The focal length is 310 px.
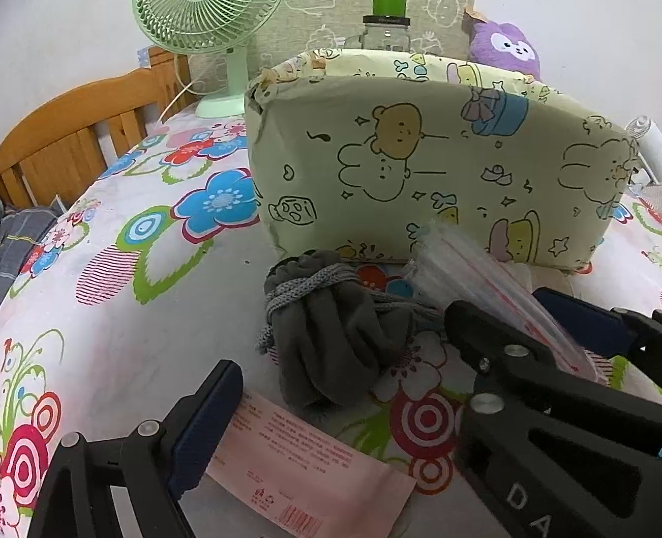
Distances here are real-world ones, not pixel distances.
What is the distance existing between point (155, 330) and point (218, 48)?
0.381 metres

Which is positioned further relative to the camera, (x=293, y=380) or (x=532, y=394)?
(x=293, y=380)

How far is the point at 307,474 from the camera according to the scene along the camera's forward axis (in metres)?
0.090

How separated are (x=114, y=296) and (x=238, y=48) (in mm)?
419

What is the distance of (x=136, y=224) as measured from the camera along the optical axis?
21.6cm

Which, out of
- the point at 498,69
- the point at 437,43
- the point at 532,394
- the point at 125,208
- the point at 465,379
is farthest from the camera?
the point at 437,43

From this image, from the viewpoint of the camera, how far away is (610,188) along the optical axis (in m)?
0.110

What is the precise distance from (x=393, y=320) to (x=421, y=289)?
2.1 cm

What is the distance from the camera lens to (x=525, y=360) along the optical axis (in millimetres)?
65

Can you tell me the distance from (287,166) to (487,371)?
105 millimetres

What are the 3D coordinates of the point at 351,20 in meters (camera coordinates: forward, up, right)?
(0.444, 0.460, 0.025)

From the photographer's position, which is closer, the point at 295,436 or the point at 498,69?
the point at 295,436

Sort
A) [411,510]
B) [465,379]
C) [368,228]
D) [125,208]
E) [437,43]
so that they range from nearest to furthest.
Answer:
1. [411,510]
2. [465,379]
3. [368,228]
4. [125,208]
5. [437,43]

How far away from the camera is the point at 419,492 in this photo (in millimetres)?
88

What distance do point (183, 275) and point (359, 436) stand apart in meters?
0.133

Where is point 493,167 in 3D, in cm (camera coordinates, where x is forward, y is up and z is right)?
(11.8, 4.5, 7.0)

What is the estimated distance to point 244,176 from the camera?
25.3cm

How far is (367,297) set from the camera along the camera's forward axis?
115 millimetres

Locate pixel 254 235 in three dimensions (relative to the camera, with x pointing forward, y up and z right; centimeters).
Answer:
(19.5, 2.1, -4.8)

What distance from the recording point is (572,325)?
10.3 cm

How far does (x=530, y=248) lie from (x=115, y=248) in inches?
10.93

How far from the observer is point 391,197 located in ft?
0.430

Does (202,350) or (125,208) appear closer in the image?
(202,350)
